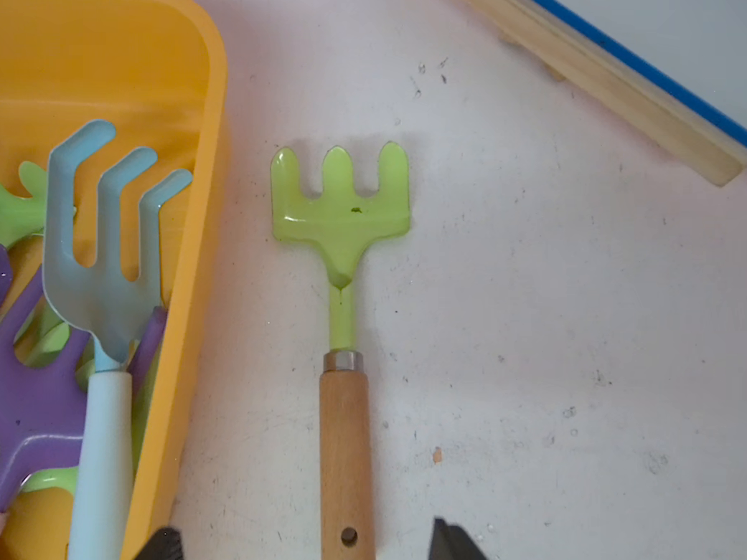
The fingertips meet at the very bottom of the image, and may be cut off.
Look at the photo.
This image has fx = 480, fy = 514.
(1) Estimate how far from the lens the wooden handle @ (347, 478) is. Give it in inches.
Solution: The depth of the wooden handle @ (347, 478) is 8.0 in.
(2) Which way should I jog the tool to line it up with the wooden handle @ (347, 478), left or right?
Solution: To grasp the wooden handle @ (347, 478), the jaws have to slide right.
